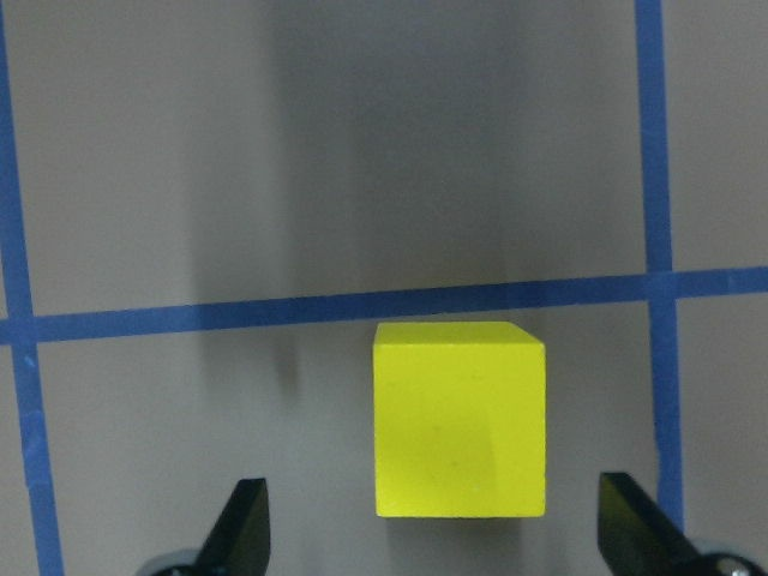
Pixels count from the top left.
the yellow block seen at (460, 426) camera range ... 0.161m.
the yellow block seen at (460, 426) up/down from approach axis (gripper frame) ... Up by 0.018m.
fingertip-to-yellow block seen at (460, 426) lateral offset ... Right by 0.009m.
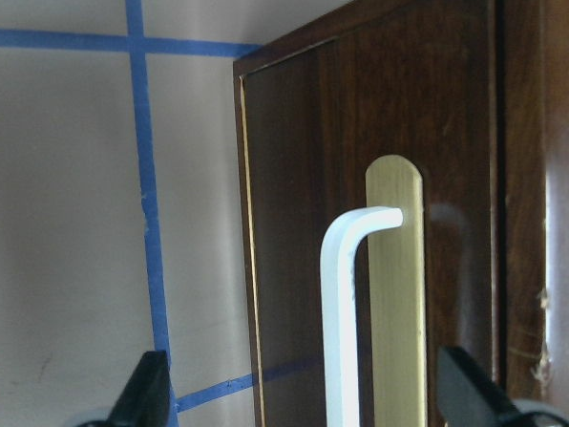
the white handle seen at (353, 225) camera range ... 0.162m.
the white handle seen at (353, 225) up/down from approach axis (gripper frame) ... Up by 0.047m.
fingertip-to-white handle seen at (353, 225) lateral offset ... Right by 0.020m.
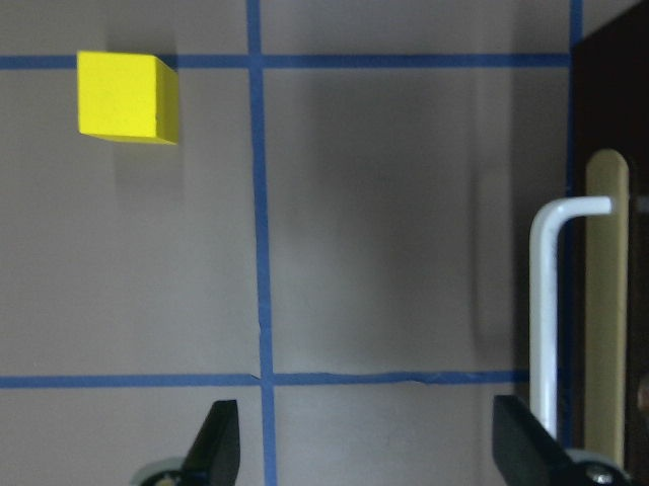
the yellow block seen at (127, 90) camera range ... 0.299m.
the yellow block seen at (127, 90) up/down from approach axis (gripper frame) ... Up by 0.139m.
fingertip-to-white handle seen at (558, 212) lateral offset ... Right by 0.090m.
